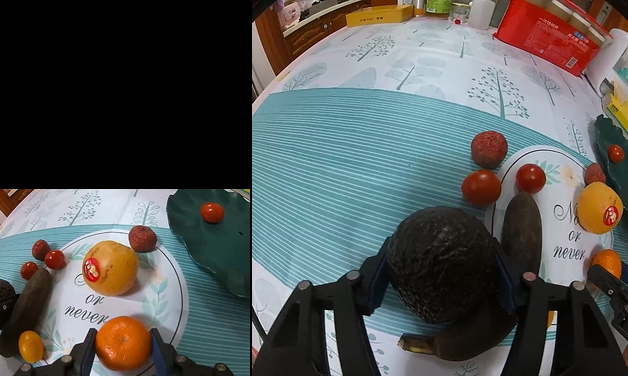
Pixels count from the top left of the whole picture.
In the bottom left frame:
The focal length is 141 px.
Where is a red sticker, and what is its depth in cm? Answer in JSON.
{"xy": [92, 270], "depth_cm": 10.7}
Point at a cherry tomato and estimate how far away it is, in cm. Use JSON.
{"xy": [212, 212], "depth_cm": 13.7}
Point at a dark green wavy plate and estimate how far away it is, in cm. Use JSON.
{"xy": [235, 256], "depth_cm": 12.9}
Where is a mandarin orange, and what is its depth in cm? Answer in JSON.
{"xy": [124, 343], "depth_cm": 9.6}
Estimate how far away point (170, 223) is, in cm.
13.8
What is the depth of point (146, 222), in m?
0.18
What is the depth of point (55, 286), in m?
0.17
